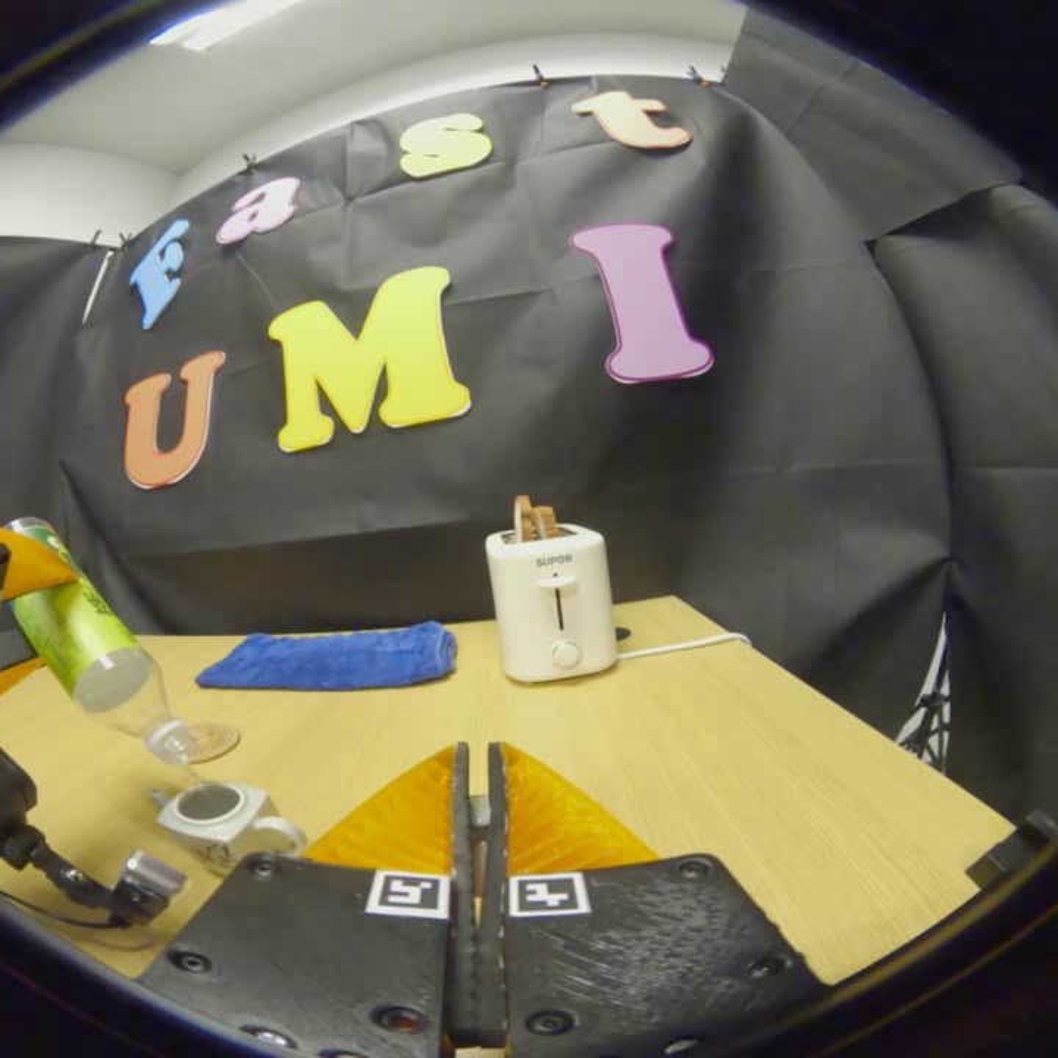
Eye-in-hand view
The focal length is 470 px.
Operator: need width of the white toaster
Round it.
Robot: 12 centimeters.
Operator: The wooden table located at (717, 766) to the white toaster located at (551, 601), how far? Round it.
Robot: 25 centimeters.
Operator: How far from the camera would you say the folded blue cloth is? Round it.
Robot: 58 centimeters.
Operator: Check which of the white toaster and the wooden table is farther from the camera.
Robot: The white toaster.
